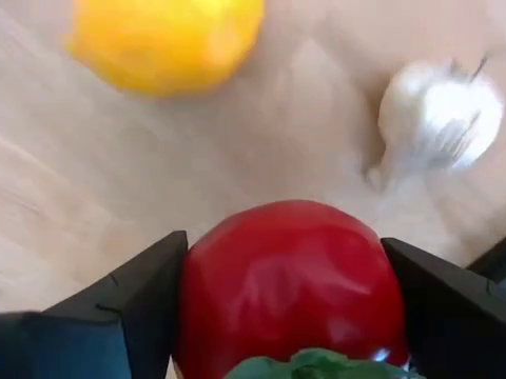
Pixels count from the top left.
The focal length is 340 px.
Toward the glossy red fruit near [290, 285], the garlic bulb must move in the image in this vertical direction: down.
The answer for where the glossy red fruit near [290, 285] is vertically in the image relative to the yellow lemon is down.
The photo shows the garlic bulb, relative to the yellow lemon, on the right.
In terms of distance from the viewer, the glossy red fruit near [290, 285] is, compared with the garlic bulb, closer.
